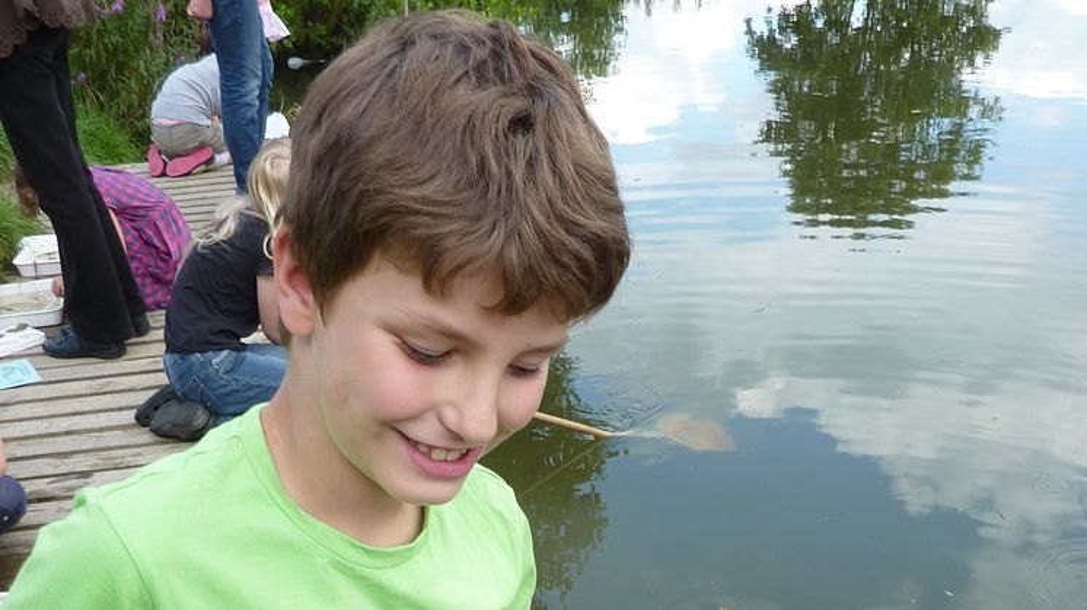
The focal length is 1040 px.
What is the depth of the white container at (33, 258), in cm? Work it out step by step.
Edges: (12, 260), (60, 260)
Real span ~ 21.4 cm
Span in pixels = 60 - 12 = 48 px
Distance = focal length * real span / span in pixels = 1040 * 21.4 / 48 = 463.7 cm
